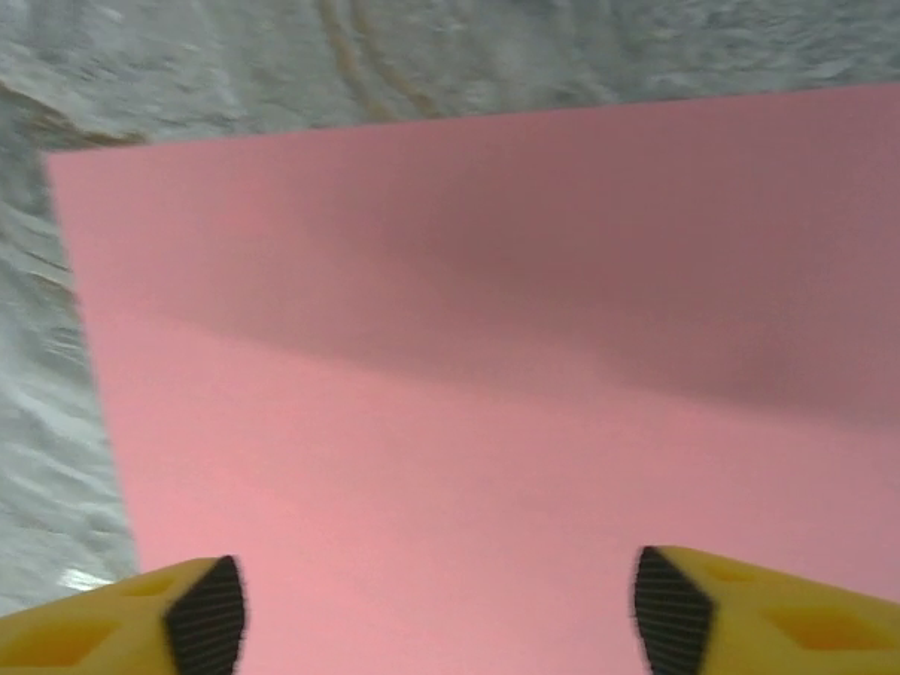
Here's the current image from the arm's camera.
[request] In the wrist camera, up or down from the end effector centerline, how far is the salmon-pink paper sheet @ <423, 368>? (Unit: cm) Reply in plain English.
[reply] About 1.4 cm up.
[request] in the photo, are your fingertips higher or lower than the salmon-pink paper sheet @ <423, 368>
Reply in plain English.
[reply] The fingertips are lower in the photo.
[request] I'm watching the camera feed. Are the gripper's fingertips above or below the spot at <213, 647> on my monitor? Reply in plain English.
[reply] The gripper's fingertips appear above the spot at <213, 647> in the image.
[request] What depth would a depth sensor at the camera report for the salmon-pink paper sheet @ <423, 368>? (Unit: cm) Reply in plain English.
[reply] 13.1 cm or so.
